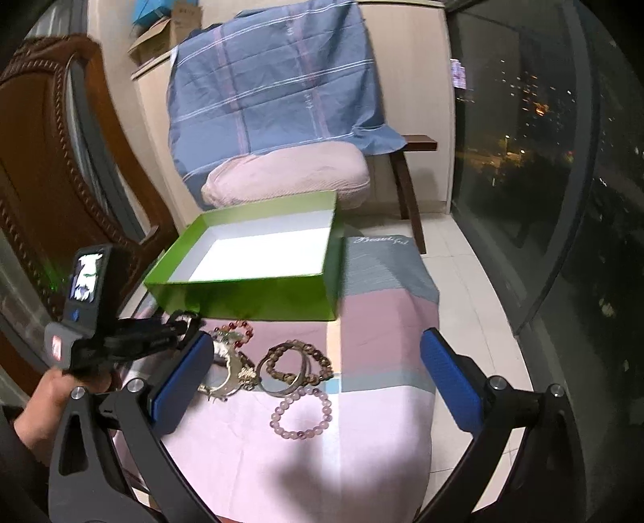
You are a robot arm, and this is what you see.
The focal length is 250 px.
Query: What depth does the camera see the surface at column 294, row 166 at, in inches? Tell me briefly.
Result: About 21.3 in.
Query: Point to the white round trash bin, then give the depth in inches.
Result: This image doesn't seem to have a white round trash bin in it.
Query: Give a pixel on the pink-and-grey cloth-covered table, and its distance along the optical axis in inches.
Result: column 382, row 322, 10.4 in
